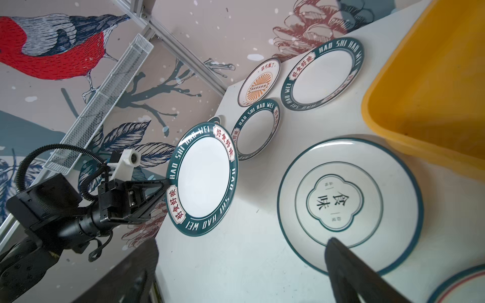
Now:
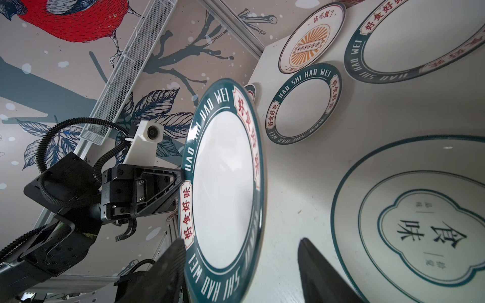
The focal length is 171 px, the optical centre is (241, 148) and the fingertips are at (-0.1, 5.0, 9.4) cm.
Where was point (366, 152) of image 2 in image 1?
[295, 156]
